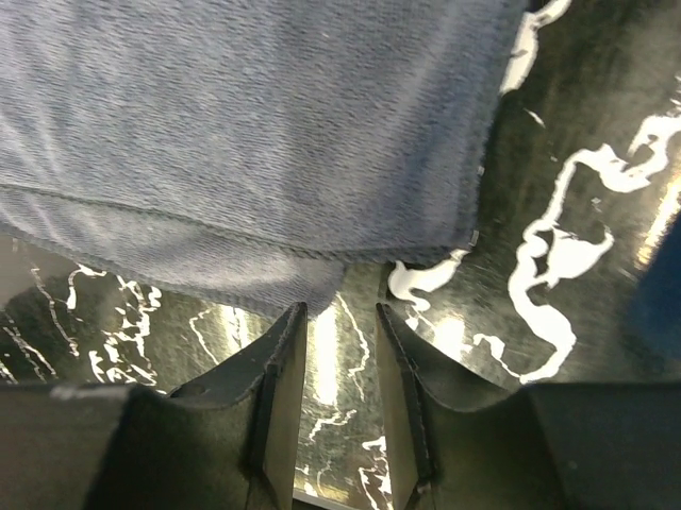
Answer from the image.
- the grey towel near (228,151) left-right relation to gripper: Left
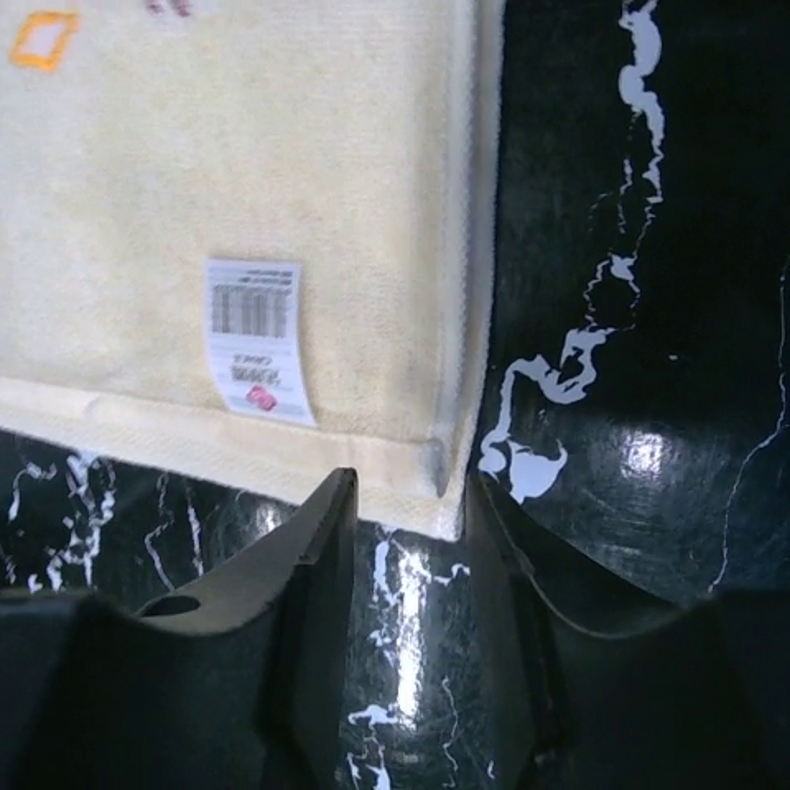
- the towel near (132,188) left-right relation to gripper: Left
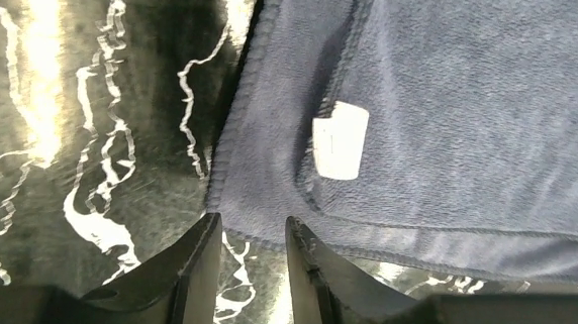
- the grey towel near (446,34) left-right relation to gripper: Right
